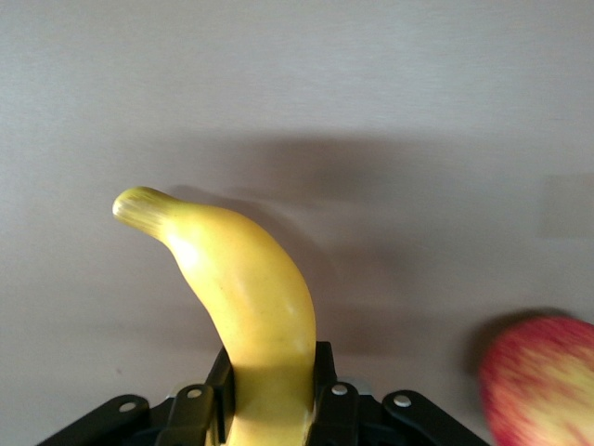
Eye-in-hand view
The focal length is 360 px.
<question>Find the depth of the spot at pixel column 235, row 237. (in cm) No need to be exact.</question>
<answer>roughly 14 centimeters</answer>
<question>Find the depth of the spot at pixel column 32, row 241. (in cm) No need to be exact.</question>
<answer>roughly 19 centimeters</answer>
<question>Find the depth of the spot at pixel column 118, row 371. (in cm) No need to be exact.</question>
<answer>roughly 21 centimeters</answer>
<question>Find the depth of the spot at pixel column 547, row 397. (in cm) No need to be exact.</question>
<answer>roughly 13 centimeters</answer>
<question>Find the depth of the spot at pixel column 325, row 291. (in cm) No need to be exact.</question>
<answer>roughly 18 centimeters</answer>
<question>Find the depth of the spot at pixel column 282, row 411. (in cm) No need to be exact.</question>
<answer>roughly 13 centimeters</answer>
